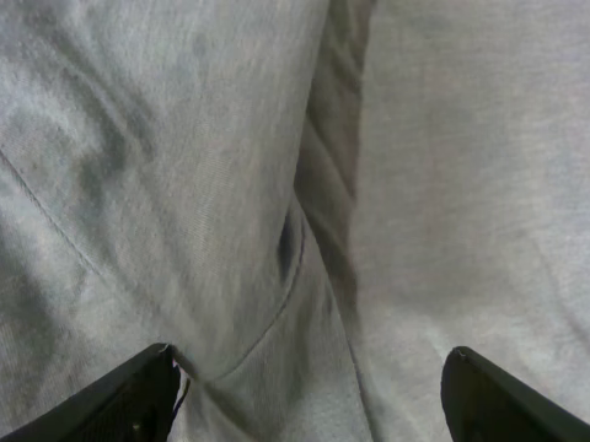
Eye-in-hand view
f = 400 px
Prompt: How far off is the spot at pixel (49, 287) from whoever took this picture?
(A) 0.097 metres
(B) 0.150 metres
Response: (A) 0.097 metres

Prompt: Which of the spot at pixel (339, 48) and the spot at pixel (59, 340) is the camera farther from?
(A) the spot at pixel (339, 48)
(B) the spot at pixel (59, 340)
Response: (A) the spot at pixel (339, 48)

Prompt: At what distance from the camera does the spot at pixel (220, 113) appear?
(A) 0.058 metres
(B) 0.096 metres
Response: (B) 0.096 metres

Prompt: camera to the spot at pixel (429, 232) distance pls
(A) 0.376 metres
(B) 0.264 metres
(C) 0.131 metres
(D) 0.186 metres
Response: (C) 0.131 metres

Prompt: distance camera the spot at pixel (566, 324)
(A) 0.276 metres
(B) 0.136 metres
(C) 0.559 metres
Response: (B) 0.136 metres

